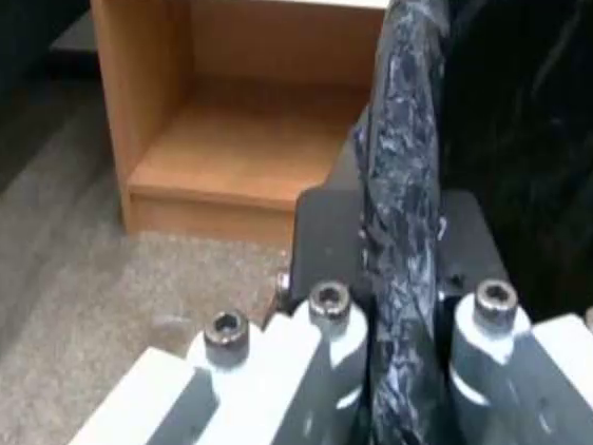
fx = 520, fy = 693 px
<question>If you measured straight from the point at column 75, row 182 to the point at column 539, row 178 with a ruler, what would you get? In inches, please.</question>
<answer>The distance is about 31.1 inches.</answer>
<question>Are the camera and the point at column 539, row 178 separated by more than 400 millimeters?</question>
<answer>no</answer>
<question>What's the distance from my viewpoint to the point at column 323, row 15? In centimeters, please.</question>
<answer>Close to 88.7 centimeters.</answer>
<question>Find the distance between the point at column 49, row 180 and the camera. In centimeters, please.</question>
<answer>85.5 centimeters, roughly.</answer>
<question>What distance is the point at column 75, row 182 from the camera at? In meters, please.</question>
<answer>0.851 meters, roughly.</answer>
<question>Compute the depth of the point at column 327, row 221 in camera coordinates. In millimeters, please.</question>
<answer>114 millimeters, roughly.</answer>
